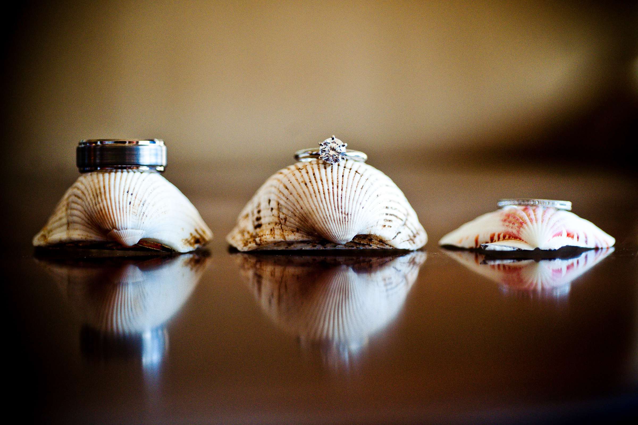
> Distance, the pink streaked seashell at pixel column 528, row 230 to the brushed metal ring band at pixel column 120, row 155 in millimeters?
105
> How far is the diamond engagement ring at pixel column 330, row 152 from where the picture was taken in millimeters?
169
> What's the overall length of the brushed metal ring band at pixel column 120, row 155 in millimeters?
23
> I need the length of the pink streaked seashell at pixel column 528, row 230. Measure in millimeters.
44
